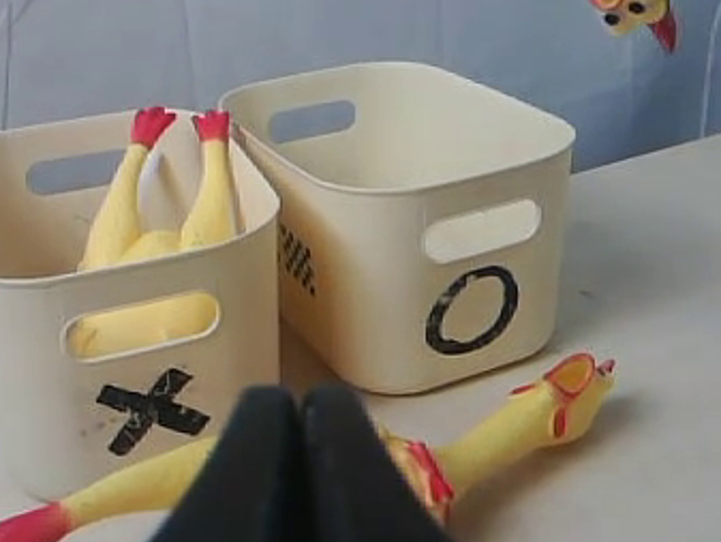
Input: I'd like the distance from the camera to pixel (x=289, y=457). I need it in millimetres.
Output: 99 mm
Input: Which of pixel (x=300, y=380) or pixel (x=302, y=148) is the shorter distance from the camera?
Output: pixel (x=300, y=380)
Input: From the viewpoint of this shot, is pixel (x=180, y=493) under 300 mm away? True or false?
Output: false
Input: What is the depth value of pixel (x=446, y=423), in millimetres?
Output: 636 mm
